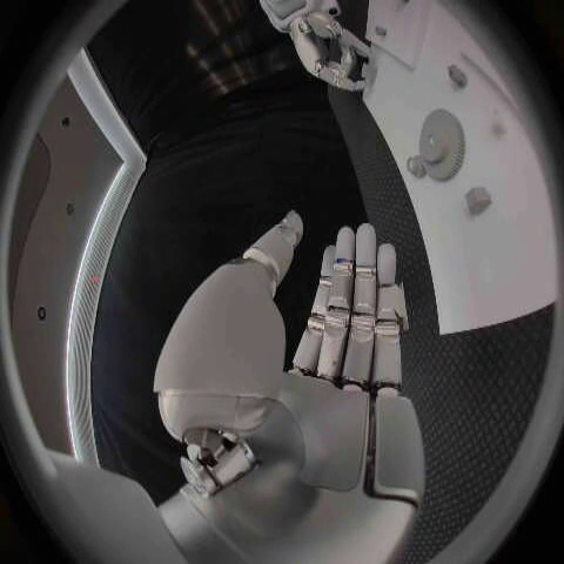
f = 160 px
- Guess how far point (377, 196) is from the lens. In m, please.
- Roughly 0.268 meters from the viewpoint.
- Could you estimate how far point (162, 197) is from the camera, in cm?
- About 95.3 centimeters.
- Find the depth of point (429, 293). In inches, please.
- 5.9 inches, roughly.
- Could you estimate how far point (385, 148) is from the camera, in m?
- It's roughly 0.206 meters from the lens.
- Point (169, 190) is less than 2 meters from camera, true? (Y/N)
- Y.
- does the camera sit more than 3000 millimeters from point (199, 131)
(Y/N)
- N.
